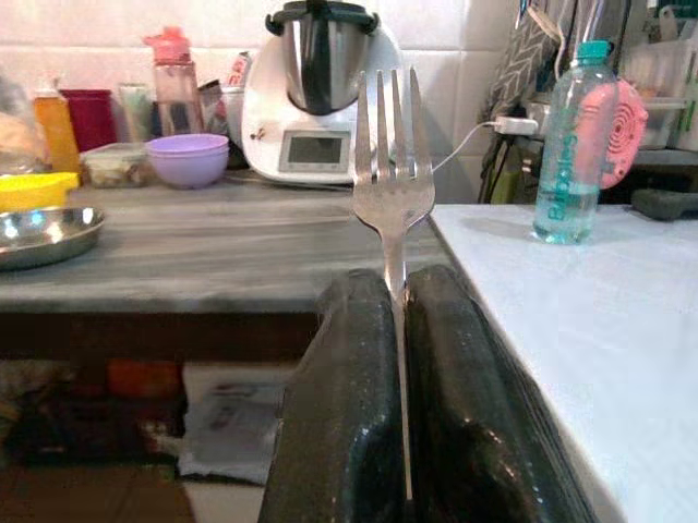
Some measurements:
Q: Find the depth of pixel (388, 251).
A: approx. 11.6 cm
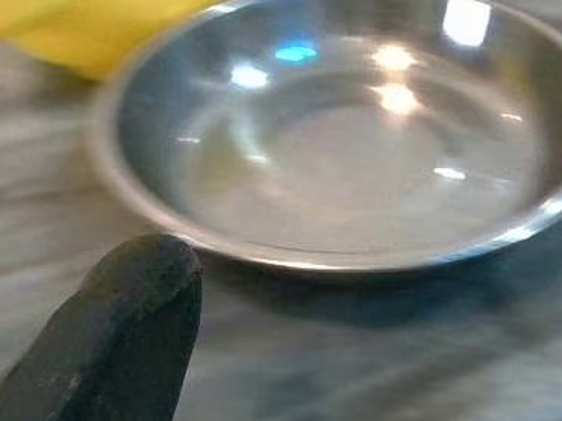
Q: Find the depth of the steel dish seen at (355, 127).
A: approx. 22.2 cm
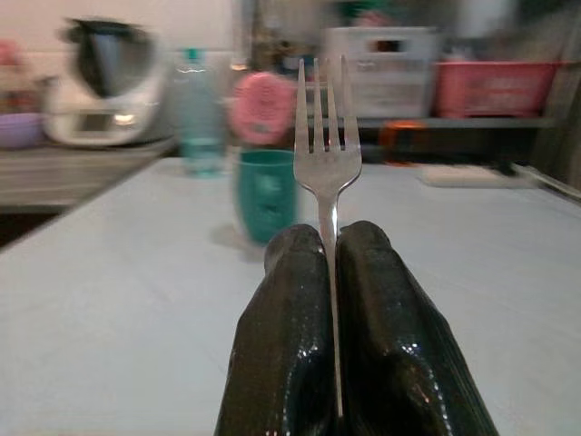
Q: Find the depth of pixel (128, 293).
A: approx. 32.3 cm
